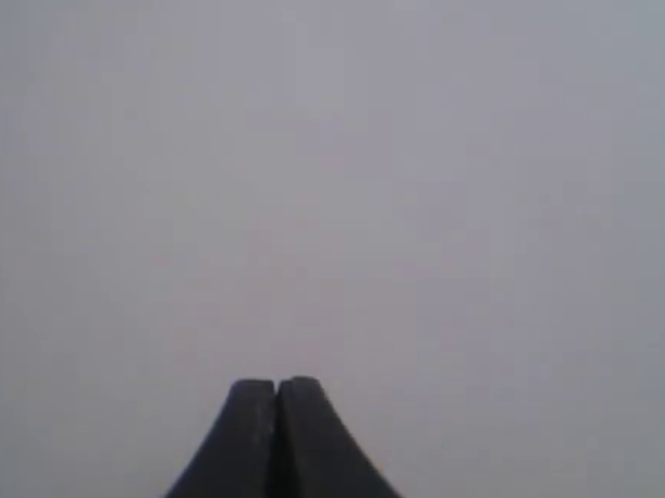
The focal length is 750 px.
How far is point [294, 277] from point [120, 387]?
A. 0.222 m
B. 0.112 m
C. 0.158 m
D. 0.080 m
C. 0.158 m
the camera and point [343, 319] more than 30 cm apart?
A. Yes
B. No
A. Yes
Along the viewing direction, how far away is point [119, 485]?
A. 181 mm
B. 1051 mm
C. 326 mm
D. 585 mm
D. 585 mm
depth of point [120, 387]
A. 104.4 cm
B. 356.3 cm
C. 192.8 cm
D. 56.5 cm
D. 56.5 cm
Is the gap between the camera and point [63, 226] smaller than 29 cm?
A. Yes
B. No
B. No
